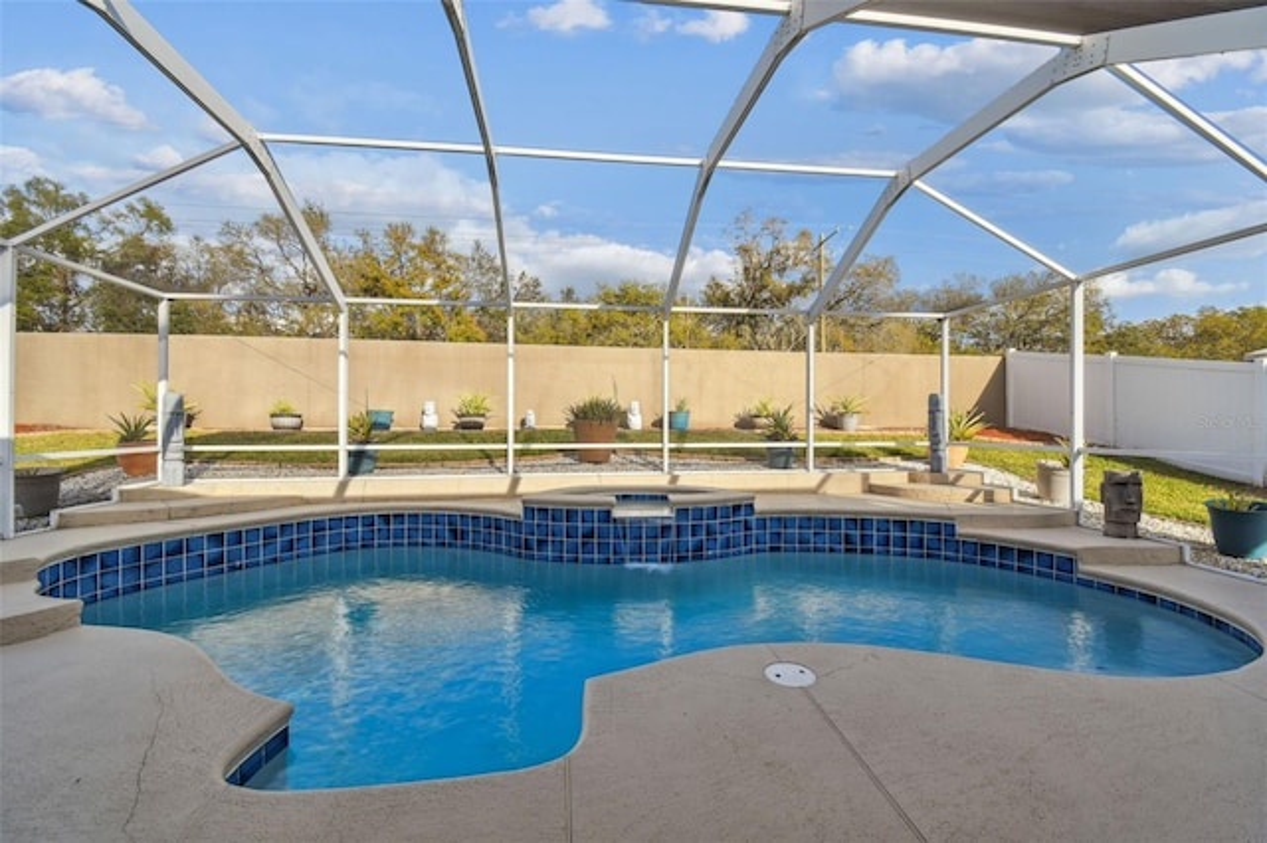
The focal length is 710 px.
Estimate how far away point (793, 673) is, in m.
3.258
